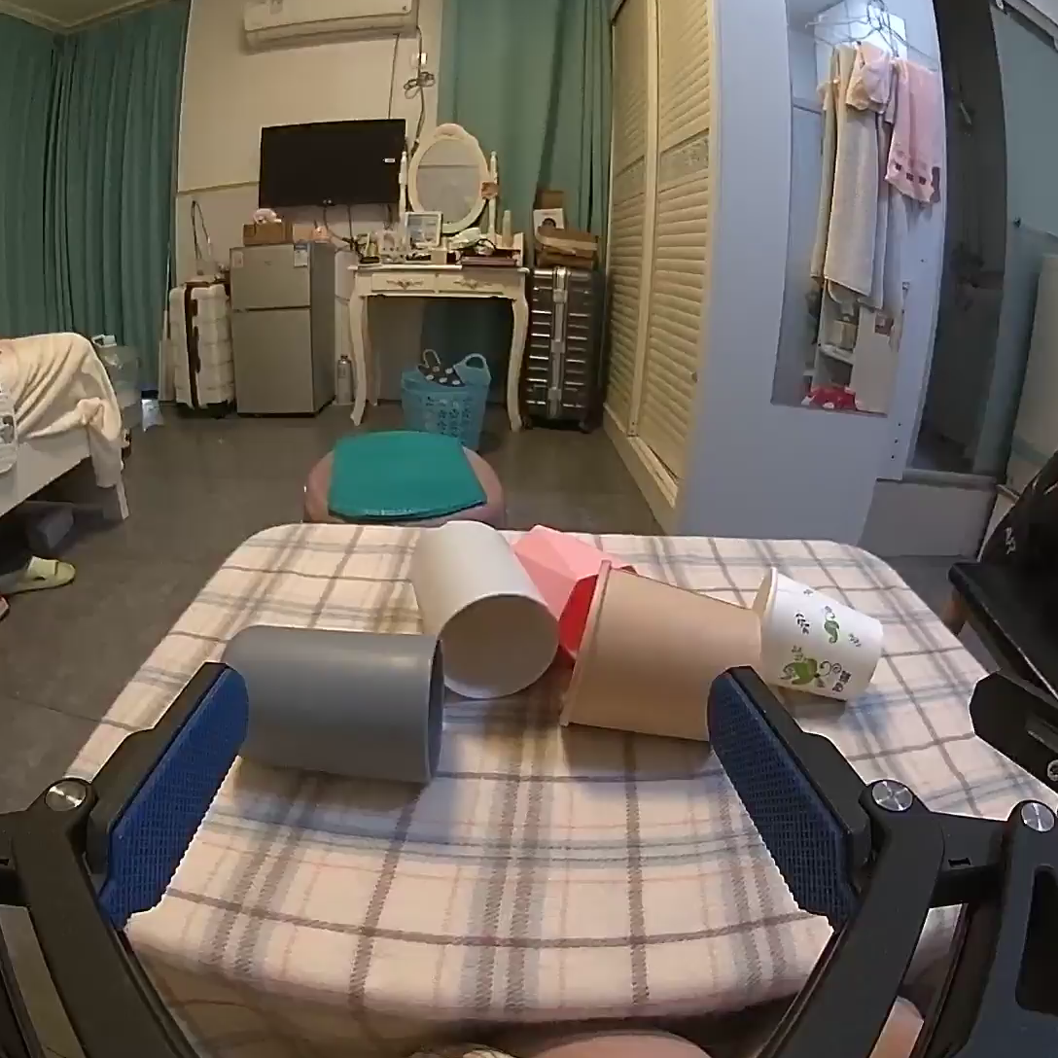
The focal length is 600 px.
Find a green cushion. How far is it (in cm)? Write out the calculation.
Pixel: (381, 473)
Endpoints: (332, 475), (476, 475)
Span in the image = 476 - 332 = 144 px
Actual span ~ 18.5 cm
Distance from the camera = focal length * actual span / span in the image = 600 * 18.5 / 144 = 77.1 cm
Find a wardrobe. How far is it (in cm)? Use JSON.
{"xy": [722, 394], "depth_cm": 137.4}
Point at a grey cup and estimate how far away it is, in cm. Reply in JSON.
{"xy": [354, 705], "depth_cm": 24.0}
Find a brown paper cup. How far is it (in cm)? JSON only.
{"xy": [656, 644], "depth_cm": 26.6}
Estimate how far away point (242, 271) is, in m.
2.429
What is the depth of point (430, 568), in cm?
34.3
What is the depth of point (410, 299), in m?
2.658
